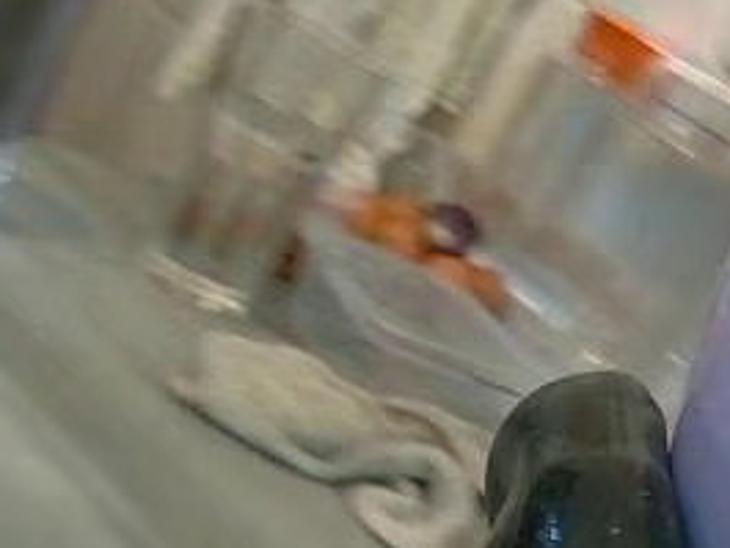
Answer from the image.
Prompt: Work out whether point 491,130 or point 596,177 is the more distant one.
Response: Looks like point 491,130.

Prompt: Of point 155,290 and point 213,441, which sits deeper in the scene?
Response: That's point 155,290.

Prompt: Is point 97,340 further back in the scene than point 582,188?
Response: No.

Prompt: What's the camera depth reading for point 546,538?
Response: Looks like 6.4cm.

Prompt: Compute the norm of the vector from point 582,188 to point 491,130.
Response: Roughly 14.5cm in a straight line.

Prompt: Estimate, in the real 3D scene, the distance from point 97,340 to point 546,538.
Response: Best guess: 43.9cm.

